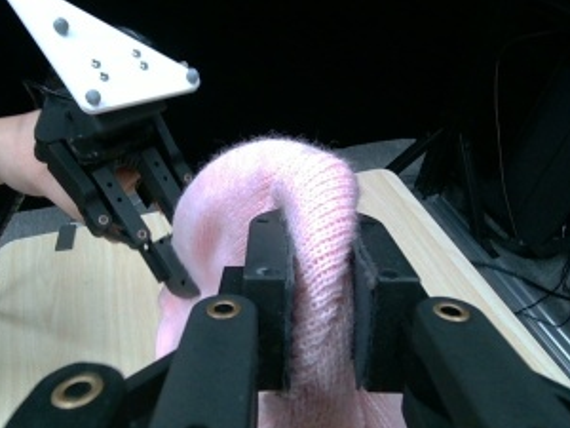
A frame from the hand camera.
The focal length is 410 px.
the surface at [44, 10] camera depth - 17 centimetres
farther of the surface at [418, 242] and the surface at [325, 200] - The surface at [418, 242]
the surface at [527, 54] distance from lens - 126 centimetres
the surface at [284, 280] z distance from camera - 7 centimetres
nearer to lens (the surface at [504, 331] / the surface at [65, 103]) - The surface at [65, 103]
